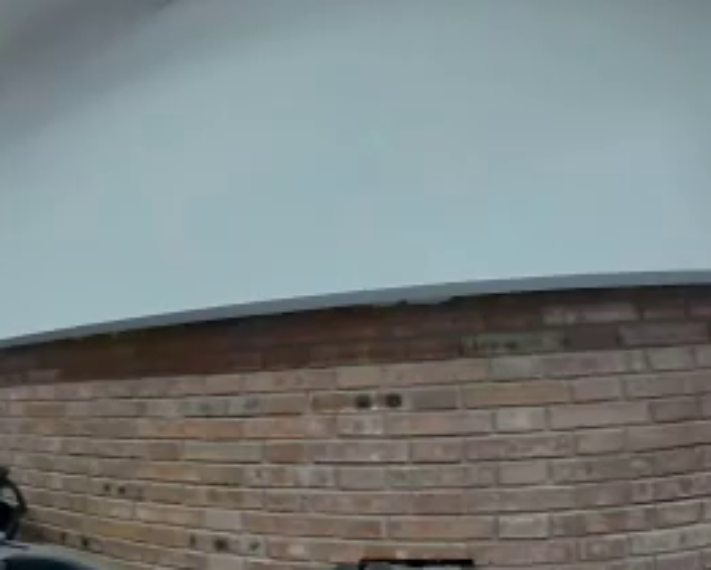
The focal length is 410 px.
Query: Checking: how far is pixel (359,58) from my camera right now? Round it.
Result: 1.08 meters
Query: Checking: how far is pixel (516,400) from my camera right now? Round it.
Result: 0.85 meters
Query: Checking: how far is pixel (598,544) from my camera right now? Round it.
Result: 0.69 meters
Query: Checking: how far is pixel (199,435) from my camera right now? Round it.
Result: 0.99 meters
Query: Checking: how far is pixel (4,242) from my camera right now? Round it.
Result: 1.25 meters
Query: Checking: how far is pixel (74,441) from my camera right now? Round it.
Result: 1.08 meters
